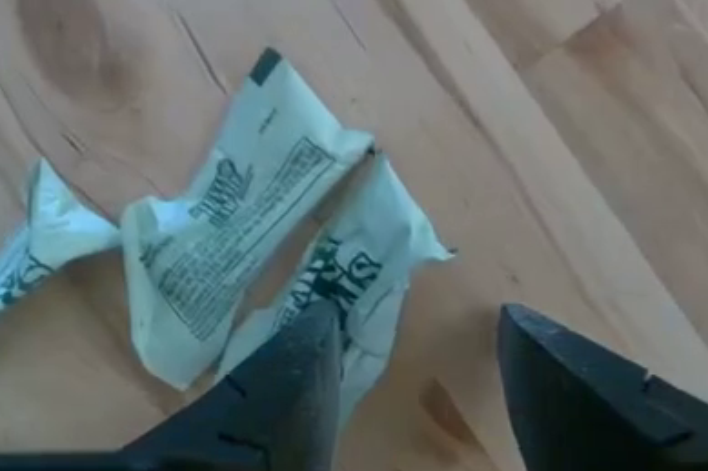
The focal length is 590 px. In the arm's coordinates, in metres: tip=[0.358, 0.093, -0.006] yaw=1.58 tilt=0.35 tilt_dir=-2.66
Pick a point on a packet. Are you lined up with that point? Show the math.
Packet: pixel (364, 259)
Spot straight below the gripper: (430, 319)
Error right in the image ≈ -0.012 m
Error up in the image ≈ 0.011 m
Image right, in the arm's axes = (cos(yaw), sin(yaw)) = (cos(1.58), sin(1.58)) = (-0.009, 1.000)
Image up, in the arm's axes = (-sin(yaw), cos(yaw)) = (-1.000, -0.009)
Move = error right × image right + error up × image up = -0.012 × (-0.009, 1.000) + 0.011 × (-1.000, -0.009) = (-0.011, -0.012) m
Goal = tip + move = (0.358, 0.093) + (-0.011, -0.012) = (0.347, 0.081) m
Length of the move = √((-0.011)² + (-0.012)²) = 0.016 m
Lined up (within 0.02 m)? 0.016 < 0.02, so yes
